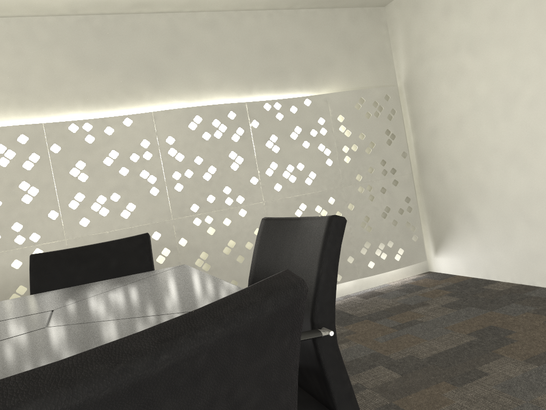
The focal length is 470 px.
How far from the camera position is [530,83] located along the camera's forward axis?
101 inches

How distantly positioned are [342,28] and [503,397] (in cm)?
265

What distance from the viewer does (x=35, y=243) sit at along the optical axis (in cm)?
257

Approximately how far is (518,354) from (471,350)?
18 centimetres

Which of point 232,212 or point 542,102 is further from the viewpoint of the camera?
point 232,212

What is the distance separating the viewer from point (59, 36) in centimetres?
271

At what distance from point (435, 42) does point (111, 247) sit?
252cm

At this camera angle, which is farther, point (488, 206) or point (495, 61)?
point (488, 206)

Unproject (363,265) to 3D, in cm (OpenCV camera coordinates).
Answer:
(63, 42, 331)

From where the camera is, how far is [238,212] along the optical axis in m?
3.01

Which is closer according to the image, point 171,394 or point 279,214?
point 171,394

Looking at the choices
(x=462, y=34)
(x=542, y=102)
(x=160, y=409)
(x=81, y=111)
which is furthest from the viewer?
(x=462, y=34)

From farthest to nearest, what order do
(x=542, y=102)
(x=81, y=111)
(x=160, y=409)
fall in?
(x=81, y=111) > (x=542, y=102) > (x=160, y=409)

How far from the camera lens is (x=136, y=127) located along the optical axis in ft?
9.14

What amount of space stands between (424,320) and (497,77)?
146 centimetres

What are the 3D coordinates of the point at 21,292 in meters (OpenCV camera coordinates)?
(-1.38, 0.48, 2.59)

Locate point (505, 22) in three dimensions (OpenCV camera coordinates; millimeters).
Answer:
(1294, -1012, 2629)

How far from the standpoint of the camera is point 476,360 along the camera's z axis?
1.92m

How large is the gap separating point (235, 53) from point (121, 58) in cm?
72

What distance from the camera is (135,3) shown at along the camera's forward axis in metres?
2.72

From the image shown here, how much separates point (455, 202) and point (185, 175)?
1.82 metres

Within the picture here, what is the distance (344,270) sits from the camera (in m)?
3.26

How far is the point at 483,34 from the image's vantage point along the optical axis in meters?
2.78
